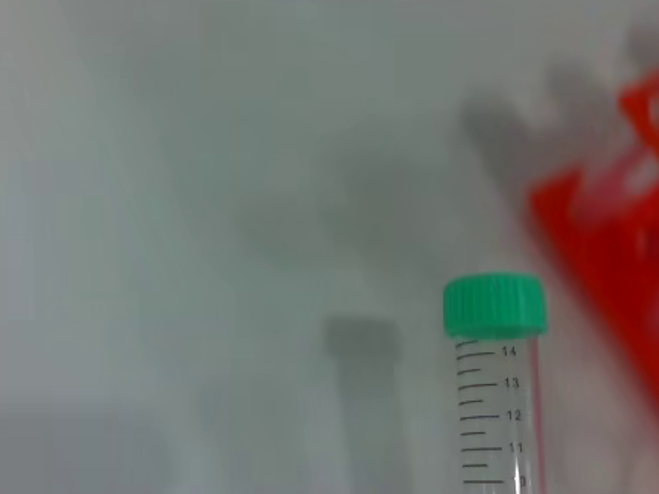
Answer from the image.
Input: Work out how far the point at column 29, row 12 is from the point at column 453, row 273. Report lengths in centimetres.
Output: 12.8 cm
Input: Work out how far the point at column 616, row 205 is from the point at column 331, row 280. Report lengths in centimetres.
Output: 7.7 cm
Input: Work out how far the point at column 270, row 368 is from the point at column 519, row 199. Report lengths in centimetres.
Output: 9.2 cm
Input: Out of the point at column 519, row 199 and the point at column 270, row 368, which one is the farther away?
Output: the point at column 519, row 199
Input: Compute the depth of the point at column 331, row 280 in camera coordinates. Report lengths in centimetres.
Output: 23.0 cm
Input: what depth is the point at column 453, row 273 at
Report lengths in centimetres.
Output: 24.3 cm
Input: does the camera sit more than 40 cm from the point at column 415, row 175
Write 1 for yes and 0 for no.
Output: 0
